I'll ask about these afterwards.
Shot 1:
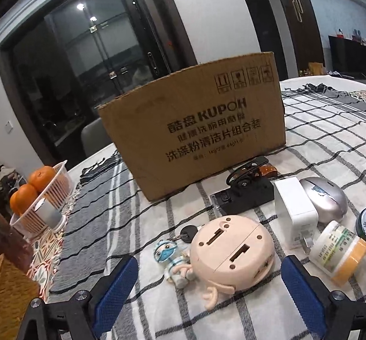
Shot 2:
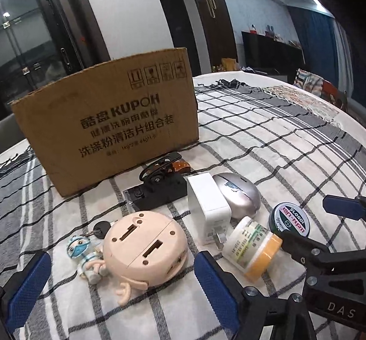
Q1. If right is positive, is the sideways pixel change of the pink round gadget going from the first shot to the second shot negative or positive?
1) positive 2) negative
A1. 2

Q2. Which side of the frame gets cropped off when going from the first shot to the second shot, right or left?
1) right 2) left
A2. 2

